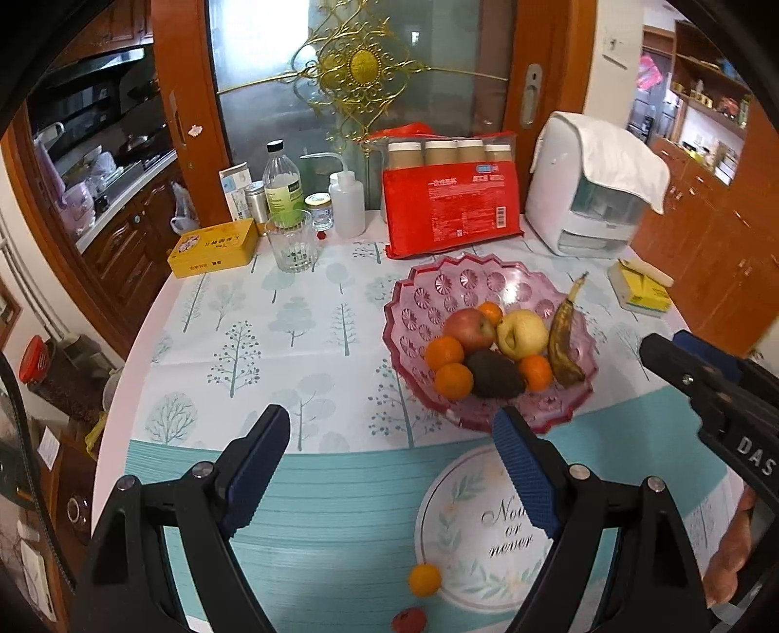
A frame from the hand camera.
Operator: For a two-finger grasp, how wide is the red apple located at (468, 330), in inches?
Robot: I'd say 2.5 inches.
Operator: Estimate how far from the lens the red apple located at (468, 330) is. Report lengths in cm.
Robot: Estimated at 35.1 centimetres.
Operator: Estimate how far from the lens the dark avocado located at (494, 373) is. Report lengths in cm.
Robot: I'd say 31.4 centimetres.
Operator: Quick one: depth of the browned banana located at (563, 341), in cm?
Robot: The depth is 33.0 centimetres.
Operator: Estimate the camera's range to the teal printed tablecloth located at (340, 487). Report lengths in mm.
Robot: The teal printed tablecloth located at (340, 487) sits about 290 millimetres away.
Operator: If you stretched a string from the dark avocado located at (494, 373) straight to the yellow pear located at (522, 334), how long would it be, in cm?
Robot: About 6.9 centimetres.
